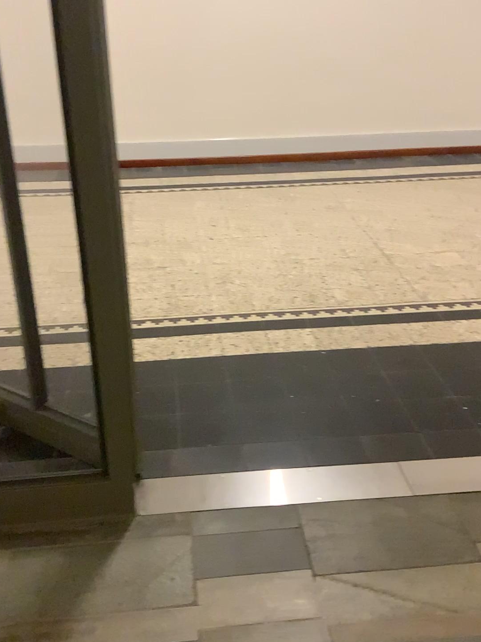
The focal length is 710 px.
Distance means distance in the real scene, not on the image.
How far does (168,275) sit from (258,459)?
5.10 feet

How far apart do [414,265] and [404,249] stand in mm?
249

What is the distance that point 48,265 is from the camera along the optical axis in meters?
2.61

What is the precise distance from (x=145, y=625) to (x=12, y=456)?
29.9 inches

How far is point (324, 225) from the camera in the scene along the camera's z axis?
4.33 meters

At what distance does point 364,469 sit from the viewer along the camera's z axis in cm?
223

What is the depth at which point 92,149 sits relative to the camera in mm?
1603

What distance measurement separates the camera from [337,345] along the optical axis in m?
2.97

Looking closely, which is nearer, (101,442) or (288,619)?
(288,619)

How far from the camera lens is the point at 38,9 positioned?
57.5 inches

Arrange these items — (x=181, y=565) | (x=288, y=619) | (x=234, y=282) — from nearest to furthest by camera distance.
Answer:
(x=288, y=619), (x=181, y=565), (x=234, y=282)

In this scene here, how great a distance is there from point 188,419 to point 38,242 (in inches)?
32.9

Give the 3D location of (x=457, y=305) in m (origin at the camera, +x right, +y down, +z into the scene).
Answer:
(1.01, -0.07, 3.29)

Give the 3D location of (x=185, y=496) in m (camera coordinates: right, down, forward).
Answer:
(-0.17, 0.52, 2.12)

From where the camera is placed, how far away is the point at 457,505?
2.09m

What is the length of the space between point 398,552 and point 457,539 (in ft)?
0.59

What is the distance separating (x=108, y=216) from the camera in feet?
5.74

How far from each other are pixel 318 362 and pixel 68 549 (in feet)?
4.21

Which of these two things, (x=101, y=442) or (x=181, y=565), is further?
(x=101, y=442)

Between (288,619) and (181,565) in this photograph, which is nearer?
(288,619)

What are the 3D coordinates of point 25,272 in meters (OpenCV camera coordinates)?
(-0.53, -0.12, 1.72)

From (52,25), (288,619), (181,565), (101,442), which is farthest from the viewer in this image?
(101,442)

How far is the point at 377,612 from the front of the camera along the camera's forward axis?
1736mm
